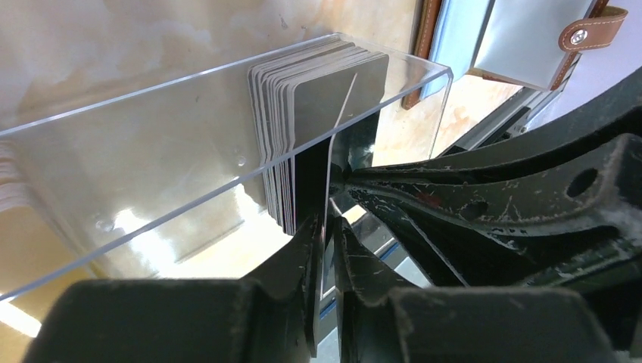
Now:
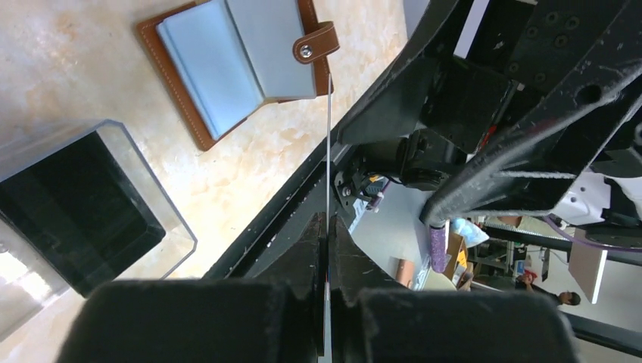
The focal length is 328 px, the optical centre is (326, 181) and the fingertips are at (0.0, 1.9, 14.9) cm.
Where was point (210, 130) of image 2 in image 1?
[424, 88]
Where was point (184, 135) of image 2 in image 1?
[399, 86]
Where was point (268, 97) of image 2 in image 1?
[476, 68]
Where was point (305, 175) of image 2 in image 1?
[442, 155]
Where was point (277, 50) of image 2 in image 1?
[541, 25]
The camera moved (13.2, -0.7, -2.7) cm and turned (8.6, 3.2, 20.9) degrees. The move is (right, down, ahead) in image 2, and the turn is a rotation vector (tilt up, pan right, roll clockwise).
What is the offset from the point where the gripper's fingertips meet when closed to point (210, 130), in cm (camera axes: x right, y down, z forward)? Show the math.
Same point in image 1: (424, 88)
Lens distortion: small
Without the rotation = (424, 88) rotated by (-8.6, -3.2, -20.9) degrees = (373, 115)
Shift in x = 373 - 210 = 163 px
Pixels from centre = 373 - 326 = 47 px
Depth = (focal length * move right - pixels from centre * move ahead) / shift = (328 * 13.2 - 47 * (-2.7)) / 163 = (4329.6 - (-126.9)) / 163 = 4456.5 / 163 = 27.3 cm
Right of the camera = (x - centre x) * depth / focal length = (210 - 326) * 27.3 / 328 = -9.7 cm
Down from the camera = (y - centre y) * depth / focal length = (130 - 181) * 27.3 / 328 = -4.2 cm
From the fingertips = (right, down, depth) - fingertips = (-9.7, -4.2, 27.3) - (0.0, 1.9, 14.9) = (-9.7, -6.1, 12.4) cm
Between the fingers? no
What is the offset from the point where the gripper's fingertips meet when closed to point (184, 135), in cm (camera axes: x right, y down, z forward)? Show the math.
Same point in image 1: (399, 86)
Lens distortion: small
Without the rotation = (399, 86) rotated by (-8.6, -3.2, -20.9) degrees = (350, 122)
Shift in x = 350 - 184 = 166 px
Pixels from centre = 350 - 326 = 24 px
Depth = (focal length * move right - pixels from centre * move ahead) / shift = (328 * 13.2 - 24 * (-2.7)) / 166 = (4329.6 - (-64.8)) / 166 = 4394.4 / 166 = 26.5 cm
Right of the camera = (x - centre x) * depth / focal length = (184 - 326) * 26.5 / 328 = -11.5 cm
Down from the camera = (y - centre y) * depth / focal length = (135 - 181) * 26.5 / 328 = -3.7 cm
From the fingertips = (right, down, depth) - fingertips = (-11.5, -3.7, 26.5) - (0.0, 1.9, 14.9) = (-11.5, -5.6, 11.6) cm
Between the fingers? no
